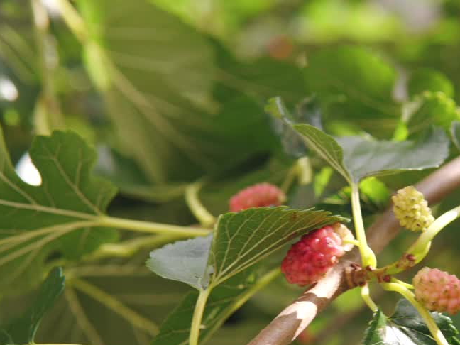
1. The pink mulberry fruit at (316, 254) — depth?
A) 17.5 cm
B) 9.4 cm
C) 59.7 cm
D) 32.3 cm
A)
